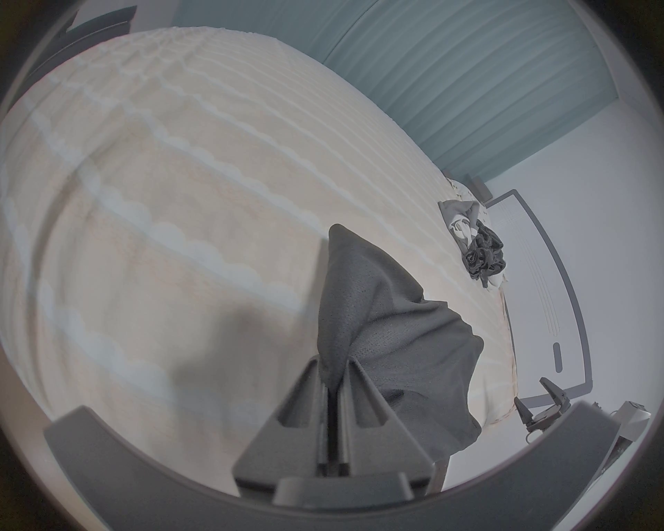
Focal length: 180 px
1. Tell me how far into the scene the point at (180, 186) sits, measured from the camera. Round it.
approximately 10 centimetres
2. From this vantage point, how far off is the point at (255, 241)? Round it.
approximately 12 centimetres
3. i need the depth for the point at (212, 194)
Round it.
approximately 12 centimetres
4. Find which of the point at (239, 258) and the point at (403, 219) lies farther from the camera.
the point at (403, 219)
